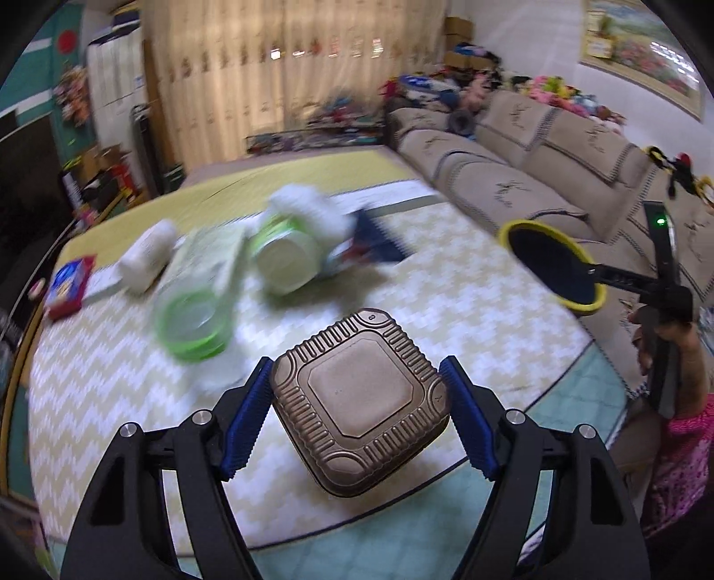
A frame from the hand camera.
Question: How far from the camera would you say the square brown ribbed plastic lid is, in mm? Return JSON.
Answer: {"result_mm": 92}

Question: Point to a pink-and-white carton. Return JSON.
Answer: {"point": null}

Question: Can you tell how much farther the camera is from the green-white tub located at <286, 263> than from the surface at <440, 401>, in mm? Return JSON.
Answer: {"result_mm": 122}

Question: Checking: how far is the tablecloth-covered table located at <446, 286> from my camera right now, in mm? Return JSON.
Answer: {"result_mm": 256}

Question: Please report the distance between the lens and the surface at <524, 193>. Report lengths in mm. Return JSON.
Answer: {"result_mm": 1017}

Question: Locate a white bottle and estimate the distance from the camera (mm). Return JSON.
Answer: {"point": [147, 259], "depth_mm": 218}

